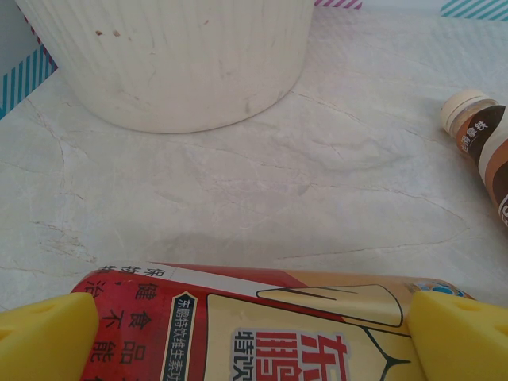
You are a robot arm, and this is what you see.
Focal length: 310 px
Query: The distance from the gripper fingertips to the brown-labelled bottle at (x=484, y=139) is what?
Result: 18.8 centimeters
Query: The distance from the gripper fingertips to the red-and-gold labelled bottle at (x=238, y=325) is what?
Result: 0.7 centimeters
